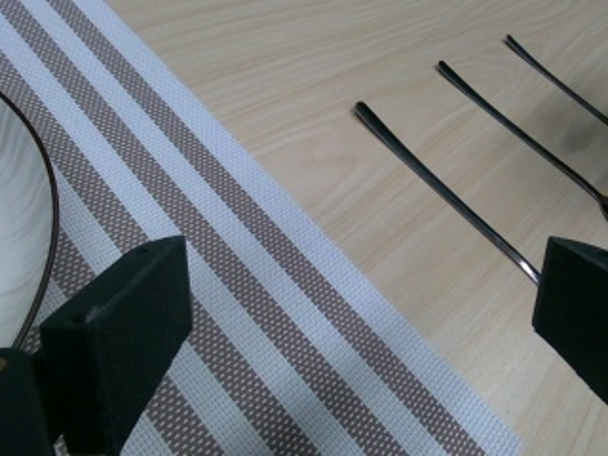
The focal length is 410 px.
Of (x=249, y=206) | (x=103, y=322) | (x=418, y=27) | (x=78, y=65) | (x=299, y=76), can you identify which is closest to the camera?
(x=103, y=322)

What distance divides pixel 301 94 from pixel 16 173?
0.141 meters

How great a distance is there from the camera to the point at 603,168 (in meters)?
0.258

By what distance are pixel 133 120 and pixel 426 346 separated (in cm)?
16.4

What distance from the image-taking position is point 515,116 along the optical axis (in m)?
0.267

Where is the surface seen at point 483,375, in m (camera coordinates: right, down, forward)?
(0.074, 0.060, 0.164)

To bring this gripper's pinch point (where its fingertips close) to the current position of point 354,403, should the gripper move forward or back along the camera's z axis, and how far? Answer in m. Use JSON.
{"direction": "forward", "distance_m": 0.035}

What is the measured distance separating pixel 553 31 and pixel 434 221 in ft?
0.901

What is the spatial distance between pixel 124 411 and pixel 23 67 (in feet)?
0.639

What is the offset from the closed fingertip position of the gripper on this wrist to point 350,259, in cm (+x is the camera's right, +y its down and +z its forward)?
(0.5, 0.6, 6.8)

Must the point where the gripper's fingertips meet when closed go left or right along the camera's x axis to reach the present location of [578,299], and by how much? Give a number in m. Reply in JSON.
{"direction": "right", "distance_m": 0.039}

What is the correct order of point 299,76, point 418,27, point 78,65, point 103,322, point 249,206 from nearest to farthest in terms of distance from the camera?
point 103,322
point 249,206
point 78,65
point 299,76
point 418,27

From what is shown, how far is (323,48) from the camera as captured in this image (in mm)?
259

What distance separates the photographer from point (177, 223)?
0.563 ft

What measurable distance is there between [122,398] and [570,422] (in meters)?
0.174

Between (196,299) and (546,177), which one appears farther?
(546,177)

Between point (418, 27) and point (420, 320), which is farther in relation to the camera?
point (418, 27)

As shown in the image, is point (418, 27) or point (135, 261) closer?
point (135, 261)

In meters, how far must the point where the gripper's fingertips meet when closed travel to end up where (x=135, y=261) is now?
0.058

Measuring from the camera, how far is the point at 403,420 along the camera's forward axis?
5.83 inches

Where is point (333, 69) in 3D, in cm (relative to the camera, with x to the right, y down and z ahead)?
(1.8, -9.7, 25.0)

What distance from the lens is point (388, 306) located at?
17.1 centimetres

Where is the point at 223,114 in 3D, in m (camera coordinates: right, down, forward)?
(-0.040, -0.057, 0.210)

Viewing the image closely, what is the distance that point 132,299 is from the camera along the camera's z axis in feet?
0.232

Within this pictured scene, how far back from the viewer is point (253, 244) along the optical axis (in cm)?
17.4

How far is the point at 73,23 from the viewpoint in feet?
0.725

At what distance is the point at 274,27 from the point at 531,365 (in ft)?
0.772
